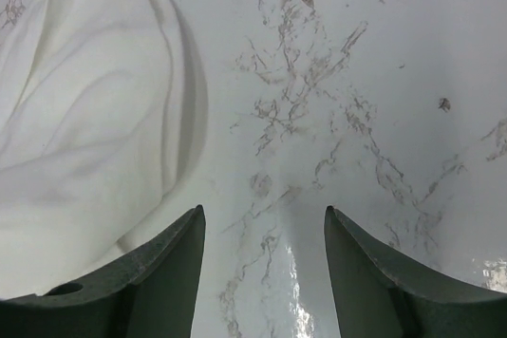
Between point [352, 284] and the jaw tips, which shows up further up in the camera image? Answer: the jaw tips
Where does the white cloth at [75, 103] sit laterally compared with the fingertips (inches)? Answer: 5 in to the left
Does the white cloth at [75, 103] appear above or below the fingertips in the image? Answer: above
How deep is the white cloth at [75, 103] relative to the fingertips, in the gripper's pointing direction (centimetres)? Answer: 13 cm
